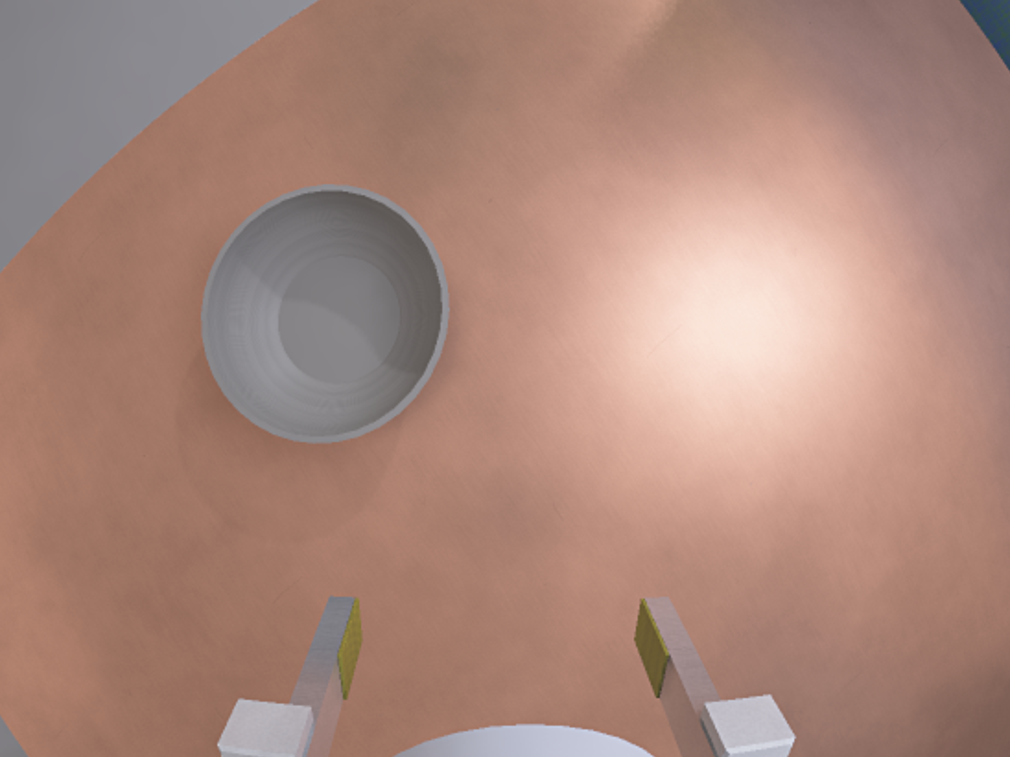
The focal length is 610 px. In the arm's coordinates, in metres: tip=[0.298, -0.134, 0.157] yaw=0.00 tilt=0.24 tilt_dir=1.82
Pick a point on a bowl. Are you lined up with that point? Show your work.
Bowl: pixel (325, 314)
Spot straight below the gripper: (503, 541)
Gap right in the picture ≈ -0.089 m
Gap up in the picture ≈ 0.111 m
Picture right, in the arm's axes = (cos(yaw), sin(yaw)) = (cos(0.00), sin(0.00)) = (1.000, 0.000)
Picture up, in the arm's axes = (-sin(yaw), cos(yaw)) = (0.000, 1.000)
Move = gap right × picture right + gap up × picture up = -0.089 × (1.000, 0.000) + 0.111 × (0.000, 1.000) = (-0.089, 0.111) m
Target = tip + move = (0.298, -0.134) + (-0.089, 0.111) = (0.209, -0.023) m
Distance to move = √((-0.089)² + 0.111²) = 0.142 m
Lined up (within 0.02 m)? 0.142 ≥ 0.02, so no
